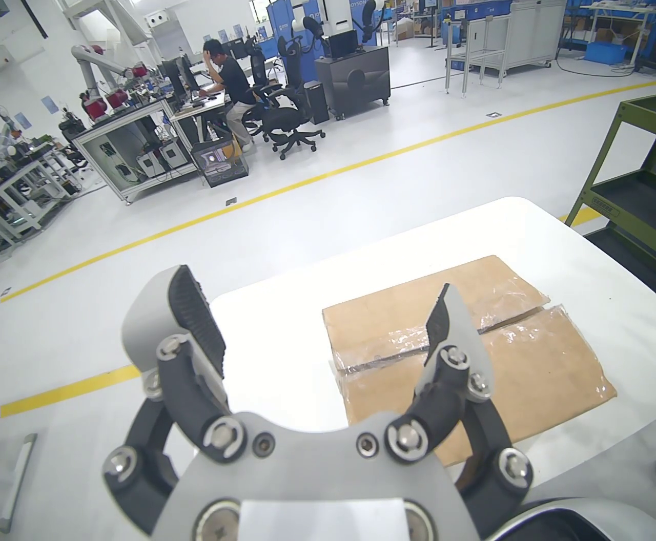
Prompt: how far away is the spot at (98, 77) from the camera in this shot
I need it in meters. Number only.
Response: 2.92

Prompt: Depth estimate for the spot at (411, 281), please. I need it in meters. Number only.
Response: 0.41

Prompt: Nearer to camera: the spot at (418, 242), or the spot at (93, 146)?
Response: spot at (418, 242)

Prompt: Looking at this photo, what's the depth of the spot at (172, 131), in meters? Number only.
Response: 2.97

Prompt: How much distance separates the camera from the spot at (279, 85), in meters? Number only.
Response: 2.66

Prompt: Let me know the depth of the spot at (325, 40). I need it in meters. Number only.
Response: 2.97

